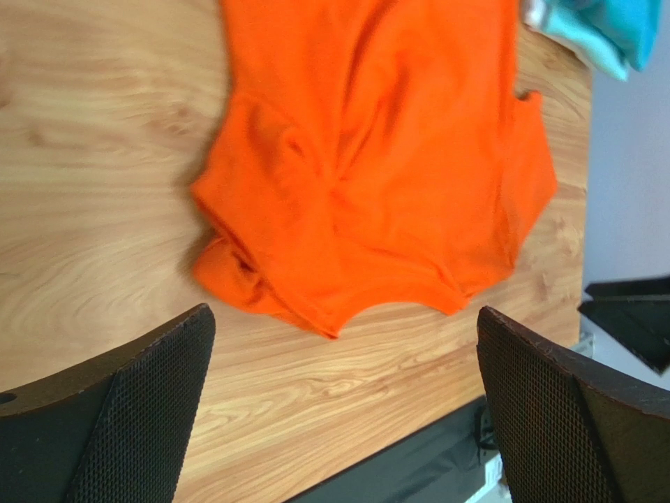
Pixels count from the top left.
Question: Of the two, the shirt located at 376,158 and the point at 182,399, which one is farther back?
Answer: The shirt located at 376,158

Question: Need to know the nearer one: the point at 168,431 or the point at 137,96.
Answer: The point at 168,431

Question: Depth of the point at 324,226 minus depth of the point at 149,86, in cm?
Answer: 6.7 cm

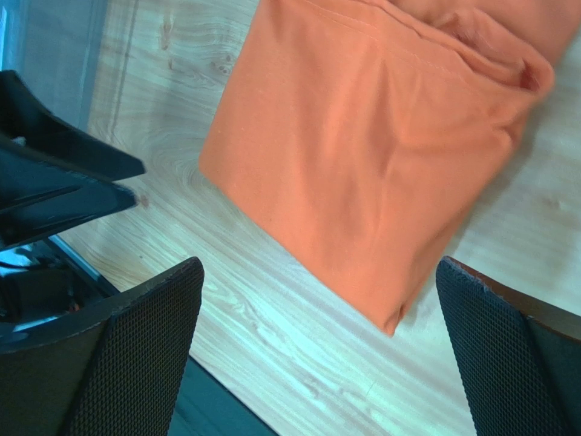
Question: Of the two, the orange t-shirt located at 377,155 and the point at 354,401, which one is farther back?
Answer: The point at 354,401

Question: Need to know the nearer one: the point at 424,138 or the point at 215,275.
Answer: The point at 424,138

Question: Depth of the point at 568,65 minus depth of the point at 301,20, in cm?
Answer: -7.9 cm

